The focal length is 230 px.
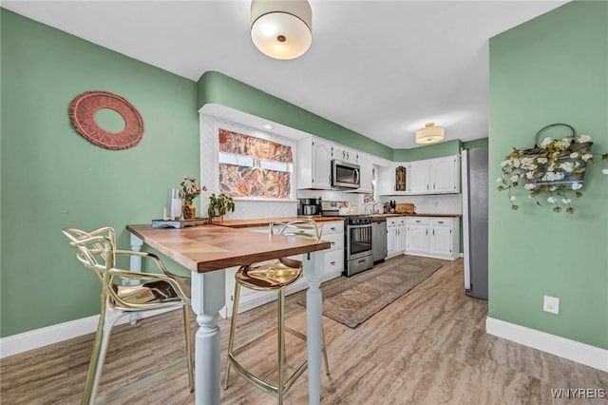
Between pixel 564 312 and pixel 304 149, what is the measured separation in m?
3.20

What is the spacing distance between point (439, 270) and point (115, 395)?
4.15m

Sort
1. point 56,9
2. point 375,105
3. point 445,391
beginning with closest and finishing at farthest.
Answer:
point 445,391, point 56,9, point 375,105

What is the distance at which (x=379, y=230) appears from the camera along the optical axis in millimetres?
4219

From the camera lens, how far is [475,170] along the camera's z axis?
2586mm

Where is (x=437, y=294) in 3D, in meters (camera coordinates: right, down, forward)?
(1.63, 1.12, 2.79)

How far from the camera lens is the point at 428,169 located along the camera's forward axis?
5.08m

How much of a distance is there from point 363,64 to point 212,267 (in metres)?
2.45

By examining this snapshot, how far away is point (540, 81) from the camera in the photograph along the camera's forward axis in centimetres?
173

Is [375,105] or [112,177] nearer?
[112,177]

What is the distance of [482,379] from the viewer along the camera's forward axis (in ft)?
4.64

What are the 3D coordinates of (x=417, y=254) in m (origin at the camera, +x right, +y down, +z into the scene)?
(2.43, 1.11, 4.89)

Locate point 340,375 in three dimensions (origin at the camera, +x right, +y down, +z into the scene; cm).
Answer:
(24, 111, 147)

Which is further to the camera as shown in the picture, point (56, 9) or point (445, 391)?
point (56, 9)

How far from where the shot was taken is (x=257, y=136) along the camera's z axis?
10.5 ft

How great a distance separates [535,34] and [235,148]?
9.87 feet

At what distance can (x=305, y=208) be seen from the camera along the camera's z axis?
3.75m

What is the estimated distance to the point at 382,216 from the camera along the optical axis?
4441 mm

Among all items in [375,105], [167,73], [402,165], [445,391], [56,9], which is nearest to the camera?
[445,391]

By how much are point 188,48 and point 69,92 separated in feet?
3.45

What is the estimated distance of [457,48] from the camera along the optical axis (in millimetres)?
2090

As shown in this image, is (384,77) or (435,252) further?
(435,252)

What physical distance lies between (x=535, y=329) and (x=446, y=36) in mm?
2444
